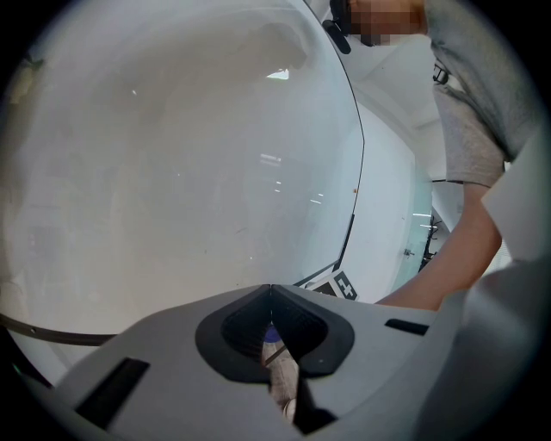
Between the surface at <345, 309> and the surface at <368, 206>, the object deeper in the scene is the surface at <368, 206>.
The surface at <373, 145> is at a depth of 112.4 cm.
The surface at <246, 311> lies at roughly 7.1 cm from the camera.
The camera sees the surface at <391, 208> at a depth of 123.8 cm.
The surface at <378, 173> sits 115.8 cm from the camera.
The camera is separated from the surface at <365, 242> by 118.9 cm.
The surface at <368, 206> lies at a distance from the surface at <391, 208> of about 44.2 cm.
